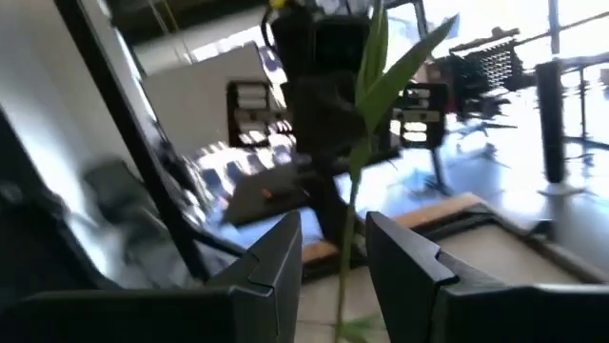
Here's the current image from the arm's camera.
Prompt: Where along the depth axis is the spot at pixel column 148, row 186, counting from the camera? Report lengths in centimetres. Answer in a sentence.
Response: Looking through the camera, the spot at pixel column 148, row 186 is about 66.5 centimetres away.

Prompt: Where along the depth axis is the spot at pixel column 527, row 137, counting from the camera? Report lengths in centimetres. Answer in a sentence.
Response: Looking through the camera, the spot at pixel column 527, row 137 is about 322.8 centimetres away.

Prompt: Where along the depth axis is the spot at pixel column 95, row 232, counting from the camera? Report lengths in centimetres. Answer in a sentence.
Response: Looking through the camera, the spot at pixel column 95, row 232 is about 306.7 centimetres away.

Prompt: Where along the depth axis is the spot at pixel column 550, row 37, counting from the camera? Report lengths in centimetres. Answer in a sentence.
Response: Looking through the camera, the spot at pixel column 550, row 37 is about 380.5 centimetres away.

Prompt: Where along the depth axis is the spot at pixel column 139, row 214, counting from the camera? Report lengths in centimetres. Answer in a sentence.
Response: Looking through the camera, the spot at pixel column 139, row 214 is about 257.6 centimetres away.

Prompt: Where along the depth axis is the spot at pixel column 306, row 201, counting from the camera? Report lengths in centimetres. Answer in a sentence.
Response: Looking through the camera, the spot at pixel column 306, row 201 is about 115.1 centimetres away.

